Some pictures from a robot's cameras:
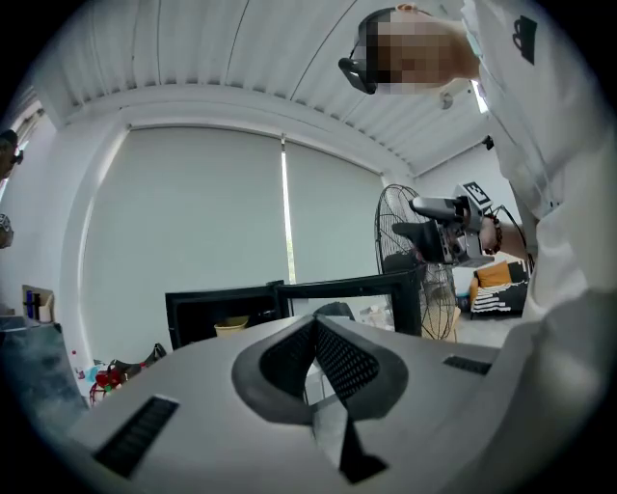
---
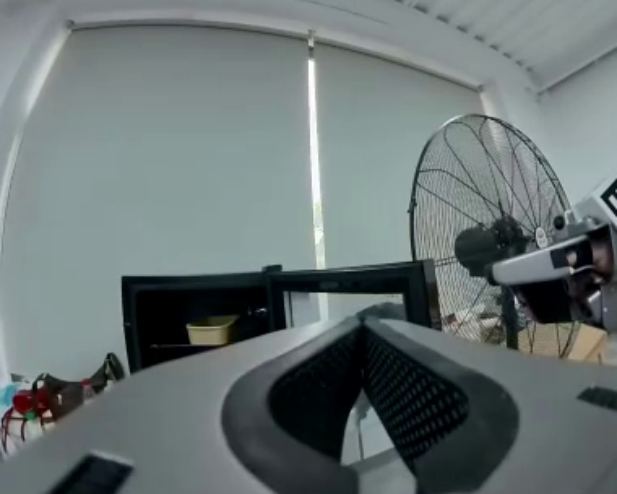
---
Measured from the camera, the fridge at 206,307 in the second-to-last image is 46.7 cm away.
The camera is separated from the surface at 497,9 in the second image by 102.3 cm.
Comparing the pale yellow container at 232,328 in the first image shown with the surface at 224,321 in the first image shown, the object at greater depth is the surface at 224,321 in the first image shown.
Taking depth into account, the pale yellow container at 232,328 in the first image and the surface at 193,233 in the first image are 83.6 cm apart.
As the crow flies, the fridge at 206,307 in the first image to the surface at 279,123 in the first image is 177.5 cm.
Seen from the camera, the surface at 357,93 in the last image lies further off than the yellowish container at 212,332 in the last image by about 78.4 cm.
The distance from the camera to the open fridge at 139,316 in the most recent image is 54.6 cm.
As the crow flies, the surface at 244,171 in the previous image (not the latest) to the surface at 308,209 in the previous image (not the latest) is 68.4 cm.
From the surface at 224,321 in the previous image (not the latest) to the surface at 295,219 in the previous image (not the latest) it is 97.5 cm.
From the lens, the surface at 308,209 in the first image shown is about 137.7 cm away.
